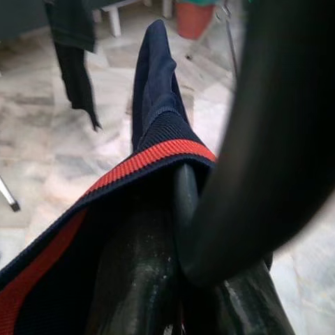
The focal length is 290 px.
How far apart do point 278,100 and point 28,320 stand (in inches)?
3.28

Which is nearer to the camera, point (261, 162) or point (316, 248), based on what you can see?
point (261, 162)

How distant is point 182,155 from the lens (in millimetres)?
77

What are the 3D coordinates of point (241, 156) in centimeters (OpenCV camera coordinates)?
(1.7, -0.3, 6.6)

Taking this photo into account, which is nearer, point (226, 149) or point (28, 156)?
point (226, 149)

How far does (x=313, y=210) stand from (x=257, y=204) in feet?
0.04

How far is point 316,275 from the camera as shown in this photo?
0.83 meters

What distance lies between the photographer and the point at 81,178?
98.1 cm

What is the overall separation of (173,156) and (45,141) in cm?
112.1

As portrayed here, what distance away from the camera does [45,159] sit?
3.374 ft

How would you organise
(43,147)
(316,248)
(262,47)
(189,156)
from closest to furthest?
1. (262,47)
2. (189,156)
3. (316,248)
4. (43,147)

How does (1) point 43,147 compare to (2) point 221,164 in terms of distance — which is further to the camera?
(1) point 43,147

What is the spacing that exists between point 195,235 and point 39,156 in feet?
3.55

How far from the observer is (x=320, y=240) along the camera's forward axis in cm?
89.0

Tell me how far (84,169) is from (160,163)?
97.7cm

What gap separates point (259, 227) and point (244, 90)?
33mm

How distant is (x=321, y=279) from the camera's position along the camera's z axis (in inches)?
32.51

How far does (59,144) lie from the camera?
3.524 ft

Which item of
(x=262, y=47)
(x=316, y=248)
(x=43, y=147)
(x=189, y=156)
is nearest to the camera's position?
(x=262, y=47)

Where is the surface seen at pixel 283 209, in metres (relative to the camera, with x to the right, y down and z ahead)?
(0.027, 0.010, 0.068)

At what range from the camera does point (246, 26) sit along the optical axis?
2.42 inches

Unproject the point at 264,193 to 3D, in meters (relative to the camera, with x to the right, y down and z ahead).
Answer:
(0.023, 0.006, 0.068)

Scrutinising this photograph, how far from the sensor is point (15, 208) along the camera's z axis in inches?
35.05
